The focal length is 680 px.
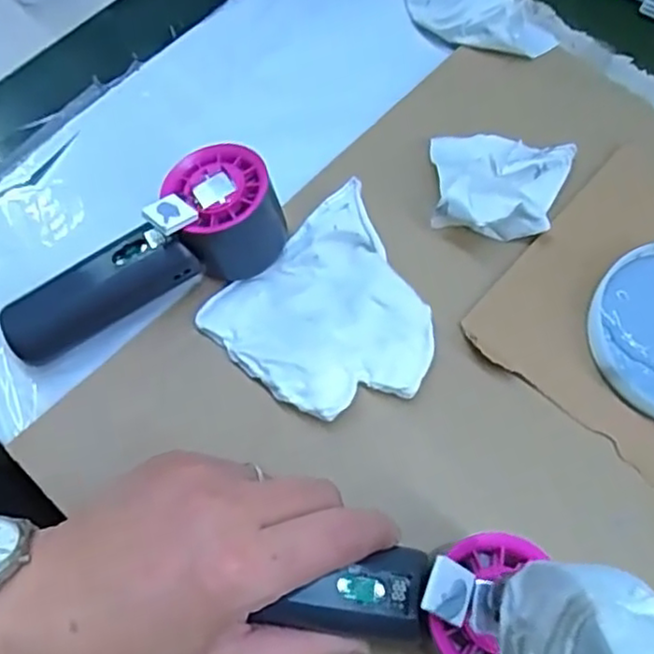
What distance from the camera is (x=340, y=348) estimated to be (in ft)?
1.146

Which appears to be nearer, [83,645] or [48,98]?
[83,645]

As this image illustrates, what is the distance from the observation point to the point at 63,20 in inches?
18.12

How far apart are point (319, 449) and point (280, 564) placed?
113 mm

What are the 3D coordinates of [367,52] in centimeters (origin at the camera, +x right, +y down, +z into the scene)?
(2.8, -18.6, 45.5)

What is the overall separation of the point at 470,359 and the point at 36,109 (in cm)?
31.6

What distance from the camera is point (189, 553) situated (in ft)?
0.766

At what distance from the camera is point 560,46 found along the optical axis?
1.466 ft

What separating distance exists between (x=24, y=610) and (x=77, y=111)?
312mm

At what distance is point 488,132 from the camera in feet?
1.354

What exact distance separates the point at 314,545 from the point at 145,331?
172mm

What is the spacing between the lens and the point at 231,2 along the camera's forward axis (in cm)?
46.7

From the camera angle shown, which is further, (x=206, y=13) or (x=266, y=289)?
(x=206, y=13)

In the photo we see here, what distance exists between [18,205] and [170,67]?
135mm

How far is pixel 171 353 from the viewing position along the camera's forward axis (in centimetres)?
36.5

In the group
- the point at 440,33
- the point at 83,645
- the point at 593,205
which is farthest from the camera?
the point at 440,33

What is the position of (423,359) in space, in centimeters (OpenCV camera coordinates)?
(5.0, 1.7, 35.0)

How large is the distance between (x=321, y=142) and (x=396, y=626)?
1.001ft

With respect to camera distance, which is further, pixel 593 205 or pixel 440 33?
pixel 440 33

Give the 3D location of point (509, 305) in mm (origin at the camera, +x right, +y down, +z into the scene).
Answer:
(101, -12, 373)

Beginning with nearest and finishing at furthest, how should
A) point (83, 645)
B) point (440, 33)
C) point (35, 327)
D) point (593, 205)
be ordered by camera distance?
point (83, 645) < point (35, 327) < point (593, 205) < point (440, 33)

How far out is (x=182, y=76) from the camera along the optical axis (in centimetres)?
44.5

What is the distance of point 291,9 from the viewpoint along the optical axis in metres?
0.466
